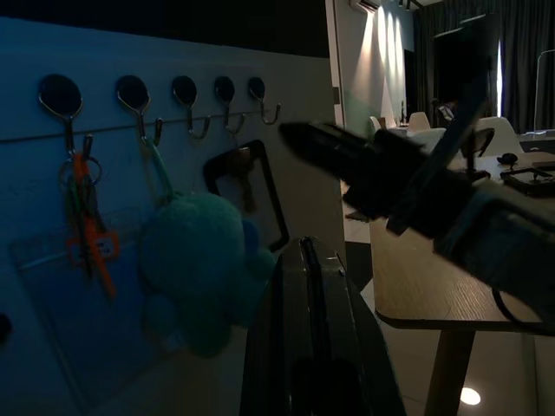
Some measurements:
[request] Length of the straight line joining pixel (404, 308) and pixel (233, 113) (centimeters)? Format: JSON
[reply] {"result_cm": 34.0}
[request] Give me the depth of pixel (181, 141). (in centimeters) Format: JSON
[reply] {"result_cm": 24.2}
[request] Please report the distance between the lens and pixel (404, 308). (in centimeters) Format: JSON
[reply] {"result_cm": 46.1}
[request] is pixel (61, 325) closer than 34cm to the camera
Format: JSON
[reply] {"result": true}
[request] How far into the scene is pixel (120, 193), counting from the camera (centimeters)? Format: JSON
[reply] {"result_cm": 20.3}
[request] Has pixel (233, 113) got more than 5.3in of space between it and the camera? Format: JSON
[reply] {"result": true}
